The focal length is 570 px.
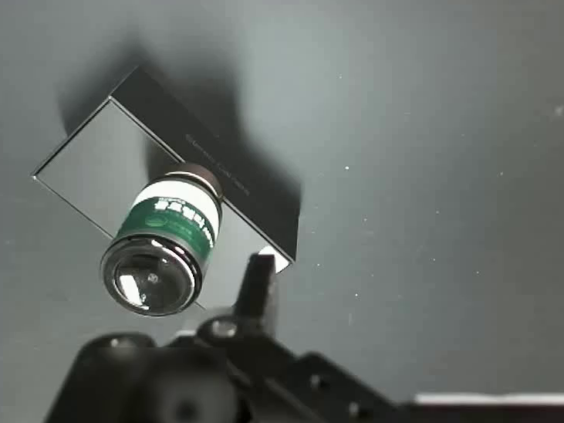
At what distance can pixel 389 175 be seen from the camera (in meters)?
0.524

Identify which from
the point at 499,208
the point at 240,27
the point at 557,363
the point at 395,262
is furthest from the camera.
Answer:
the point at 557,363

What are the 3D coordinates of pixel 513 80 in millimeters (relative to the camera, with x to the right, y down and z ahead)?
(198, -112, 471)

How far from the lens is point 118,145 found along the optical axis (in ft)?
1.448

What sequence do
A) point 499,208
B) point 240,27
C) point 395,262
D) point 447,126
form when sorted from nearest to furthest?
point 240,27, point 447,126, point 499,208, point 395,262

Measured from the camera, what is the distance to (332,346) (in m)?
0.639

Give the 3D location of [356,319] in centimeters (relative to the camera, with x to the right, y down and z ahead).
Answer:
(8.3, 11.9, 61.7)

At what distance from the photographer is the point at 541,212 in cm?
53.4

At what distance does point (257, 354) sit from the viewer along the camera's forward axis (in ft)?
0.347

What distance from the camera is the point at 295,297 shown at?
23.82 inches

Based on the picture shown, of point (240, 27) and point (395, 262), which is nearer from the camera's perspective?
point (240, 27)

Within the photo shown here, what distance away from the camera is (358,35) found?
0.461 metres

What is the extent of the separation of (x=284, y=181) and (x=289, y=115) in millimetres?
66

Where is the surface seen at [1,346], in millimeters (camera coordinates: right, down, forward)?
(-317, 153, 672)

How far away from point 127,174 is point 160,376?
0.363 metres

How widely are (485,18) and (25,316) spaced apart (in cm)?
55.7

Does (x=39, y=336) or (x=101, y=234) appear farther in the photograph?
(x=39, y=336)

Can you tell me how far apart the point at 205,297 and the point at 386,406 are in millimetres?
438

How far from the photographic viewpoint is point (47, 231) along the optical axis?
584 millimetres

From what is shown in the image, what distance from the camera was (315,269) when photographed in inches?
23.00

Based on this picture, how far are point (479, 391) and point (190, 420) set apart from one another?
631 mm

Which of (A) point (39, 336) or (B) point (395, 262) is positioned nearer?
(B) point (395, 262)

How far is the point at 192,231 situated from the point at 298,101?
181 mm
